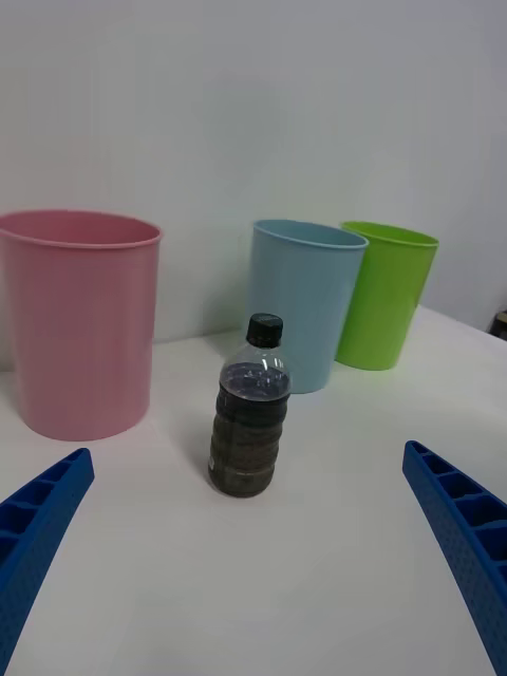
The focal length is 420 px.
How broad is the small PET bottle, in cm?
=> 7 centimetres
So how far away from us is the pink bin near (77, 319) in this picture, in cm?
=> 39 centimetres
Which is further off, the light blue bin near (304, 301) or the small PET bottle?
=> The light blue bin
